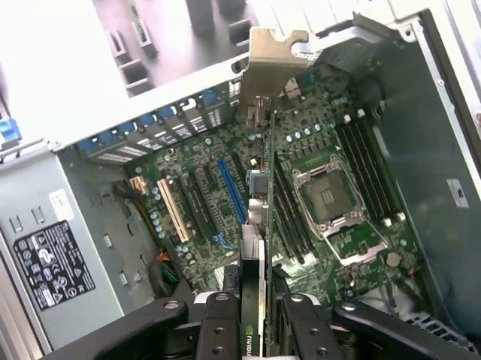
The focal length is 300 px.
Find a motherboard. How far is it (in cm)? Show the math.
Location: (343, 239)
Opposite edges: (234, 117), (327, 303)
Apparent span = sqrt((327 - 234)^2 + (303 - 117)^2) = 208 px
True span ≈ 28.2 cm
Distance = focal length * true span / apparent span = 300 * 28.2 / 208 = 40.7 cm
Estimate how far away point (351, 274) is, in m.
0.39
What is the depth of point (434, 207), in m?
0.34
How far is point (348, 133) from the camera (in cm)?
39.7
